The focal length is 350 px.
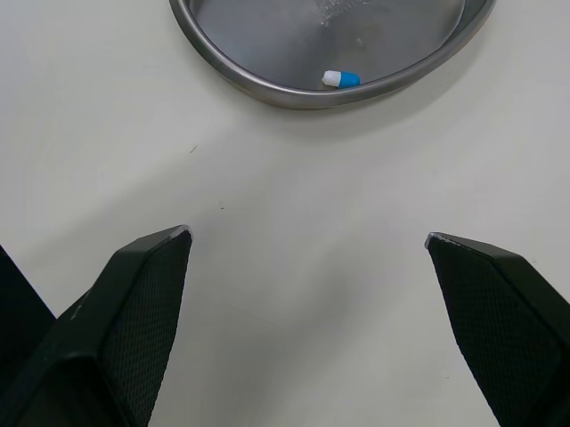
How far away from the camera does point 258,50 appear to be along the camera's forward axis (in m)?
0.172

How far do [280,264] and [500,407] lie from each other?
0.321 feet

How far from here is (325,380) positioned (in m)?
0.143

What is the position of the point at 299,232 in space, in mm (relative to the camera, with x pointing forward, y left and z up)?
(158, -6, -8)

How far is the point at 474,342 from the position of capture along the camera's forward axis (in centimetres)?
7.8

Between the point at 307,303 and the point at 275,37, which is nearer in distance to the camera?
the point at 307,303

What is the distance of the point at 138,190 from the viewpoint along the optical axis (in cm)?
15.5

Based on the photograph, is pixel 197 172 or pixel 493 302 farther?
pixel 197 172

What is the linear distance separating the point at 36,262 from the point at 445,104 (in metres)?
0.208

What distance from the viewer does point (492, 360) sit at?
7.1 centimetres

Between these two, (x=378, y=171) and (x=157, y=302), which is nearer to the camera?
(x=157, y=302)

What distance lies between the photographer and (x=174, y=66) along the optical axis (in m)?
0.165

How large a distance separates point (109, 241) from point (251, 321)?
7.0cm

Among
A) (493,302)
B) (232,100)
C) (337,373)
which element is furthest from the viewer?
(232,100)

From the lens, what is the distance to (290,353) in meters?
0.145

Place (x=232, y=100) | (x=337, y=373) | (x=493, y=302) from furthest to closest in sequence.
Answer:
(x=232, y=100), (x=337, y=373), (x=493, y=302)

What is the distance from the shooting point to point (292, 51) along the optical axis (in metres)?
0.174

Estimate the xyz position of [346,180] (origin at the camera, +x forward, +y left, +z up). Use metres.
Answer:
(0.166, -0.029, 0.017)

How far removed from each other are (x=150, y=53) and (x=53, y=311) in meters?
0.124

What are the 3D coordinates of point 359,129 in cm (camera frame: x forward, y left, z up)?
(17.2, -3.7, 4.2)

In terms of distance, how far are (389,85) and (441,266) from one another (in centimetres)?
9.3

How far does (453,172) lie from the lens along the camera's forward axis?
0.568 feet

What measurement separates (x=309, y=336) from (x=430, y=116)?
12.5 cm
